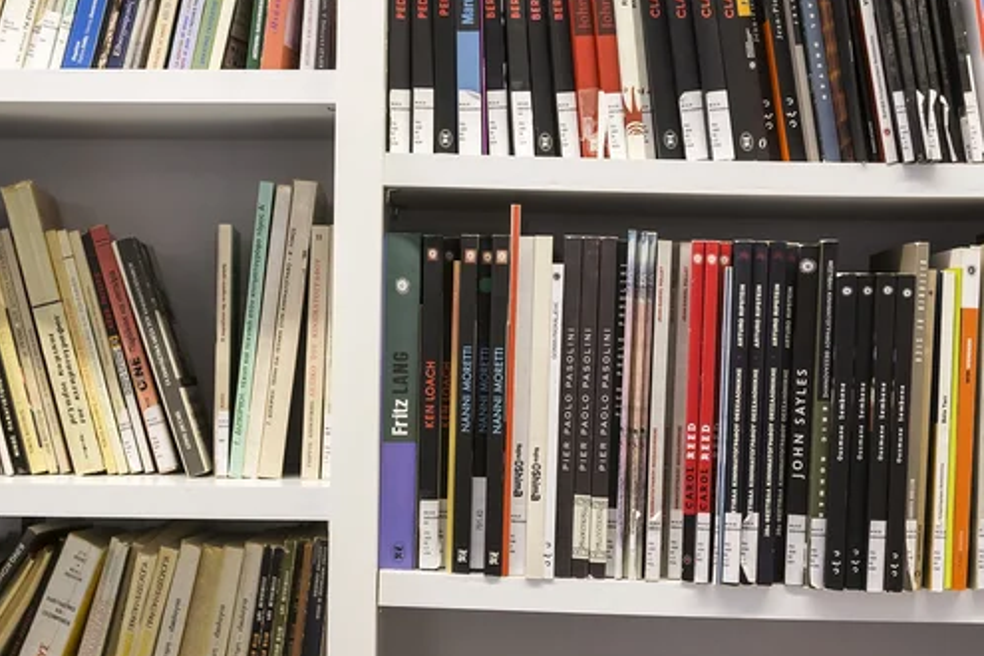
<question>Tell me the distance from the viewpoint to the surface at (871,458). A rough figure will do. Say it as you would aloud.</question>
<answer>One thousand one hundred seventy millimetres</answer>
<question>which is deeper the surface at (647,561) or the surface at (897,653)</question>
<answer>The surface at (897,653)</answer>
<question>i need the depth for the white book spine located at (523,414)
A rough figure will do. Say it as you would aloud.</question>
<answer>One thousand one hundred eighty-seven millimetres</answer>
